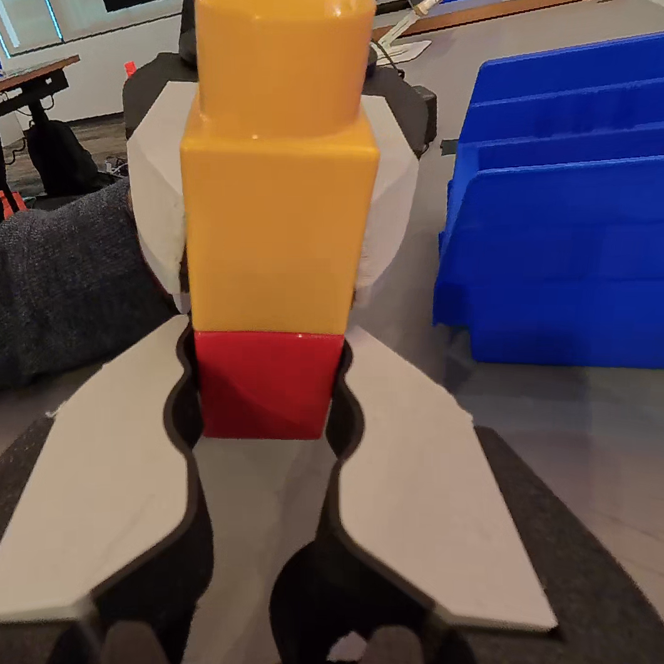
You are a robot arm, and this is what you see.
Relative to the camera, point (x=307, y=114) sits at a depth of 81mm.
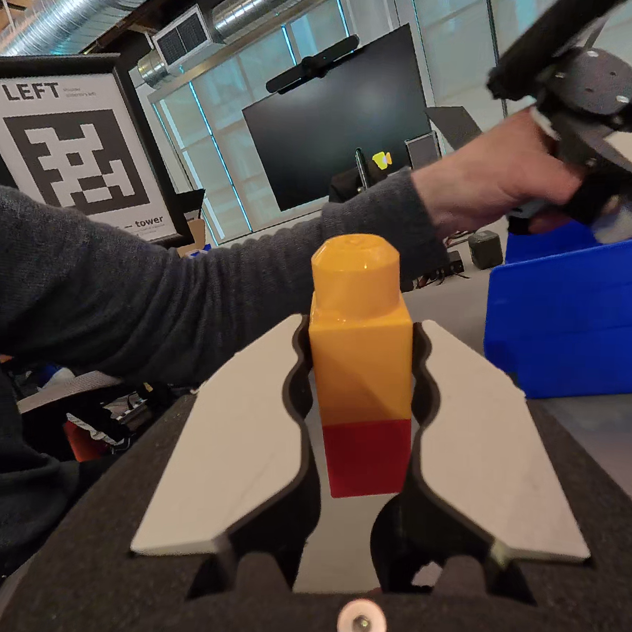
Relative to the camera, point (x=198, y=330) sits at a depth of 402mm.
